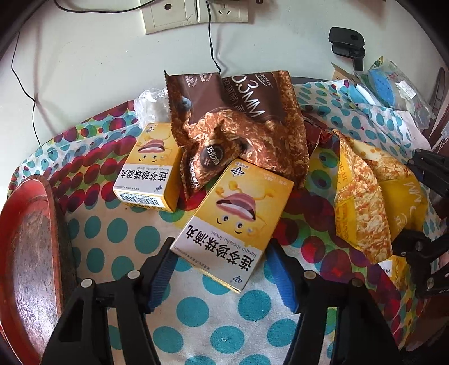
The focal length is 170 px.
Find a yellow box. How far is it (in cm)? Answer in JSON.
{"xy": [227, 225], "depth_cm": 10.4}
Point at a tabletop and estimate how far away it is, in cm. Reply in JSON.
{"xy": [213, 323], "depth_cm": 9.7}
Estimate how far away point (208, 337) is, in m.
0.091
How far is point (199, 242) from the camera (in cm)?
9.8
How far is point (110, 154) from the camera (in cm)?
18.2
